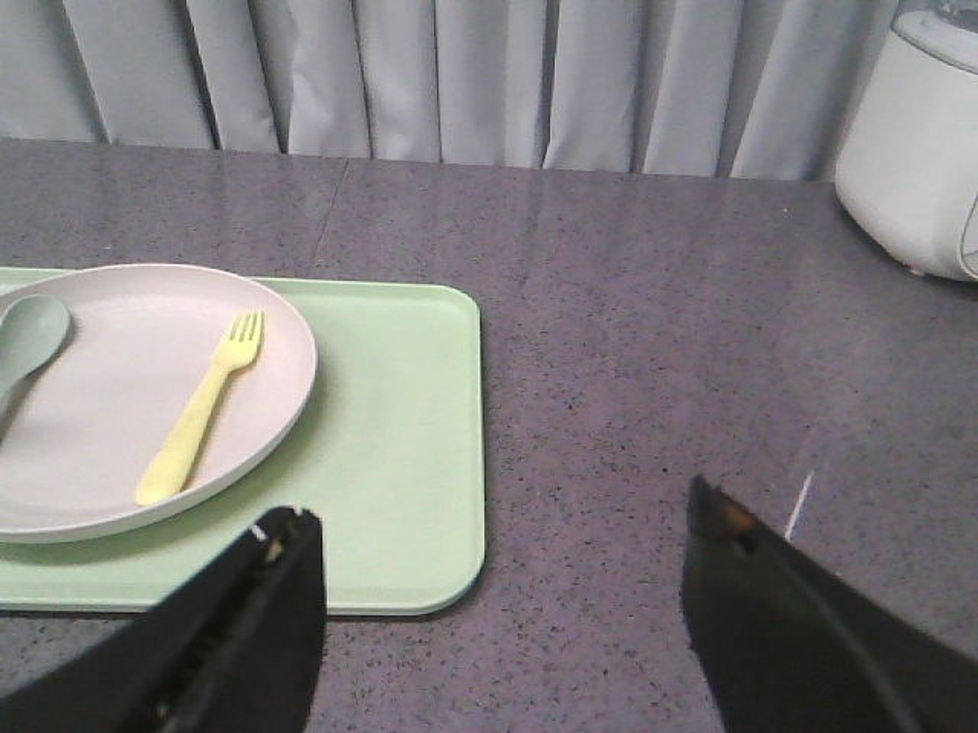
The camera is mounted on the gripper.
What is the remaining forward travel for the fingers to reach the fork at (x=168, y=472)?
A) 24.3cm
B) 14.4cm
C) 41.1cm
A
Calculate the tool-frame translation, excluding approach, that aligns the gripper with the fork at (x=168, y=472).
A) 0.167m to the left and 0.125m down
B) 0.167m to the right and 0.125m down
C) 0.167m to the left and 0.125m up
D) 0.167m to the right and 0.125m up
A
